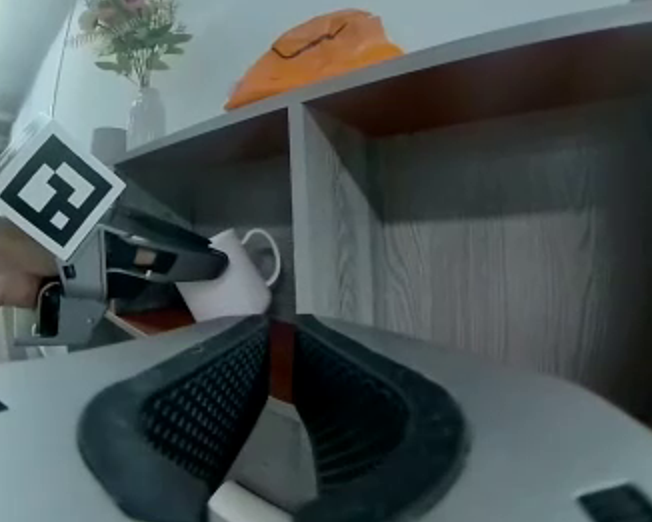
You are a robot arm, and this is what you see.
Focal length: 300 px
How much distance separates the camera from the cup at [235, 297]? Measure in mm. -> Its depth is about 298 millimetres.
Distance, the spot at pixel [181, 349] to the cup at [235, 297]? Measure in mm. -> roughly 221 millimetres
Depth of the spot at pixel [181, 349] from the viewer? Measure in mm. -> Approximately 82 millimetres.
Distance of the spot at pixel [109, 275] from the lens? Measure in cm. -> 23.9 centimetres, roughly.
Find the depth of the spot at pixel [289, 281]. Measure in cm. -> Around 37.3 centimetres.
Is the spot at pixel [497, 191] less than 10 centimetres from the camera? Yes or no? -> no
